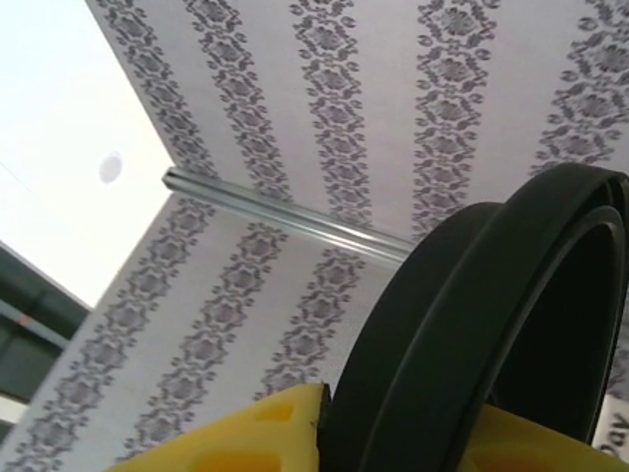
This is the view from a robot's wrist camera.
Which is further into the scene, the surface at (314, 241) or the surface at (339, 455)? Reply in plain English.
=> The more distant is the surface at (314, 241).
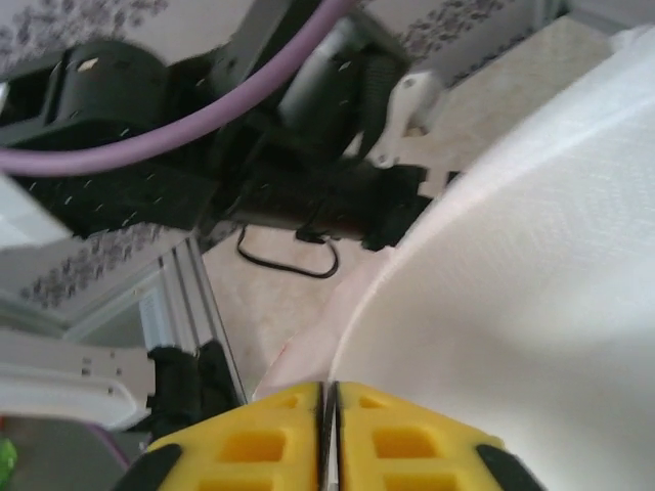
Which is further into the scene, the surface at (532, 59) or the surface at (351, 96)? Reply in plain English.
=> The more distant is the surface at (532, 59).
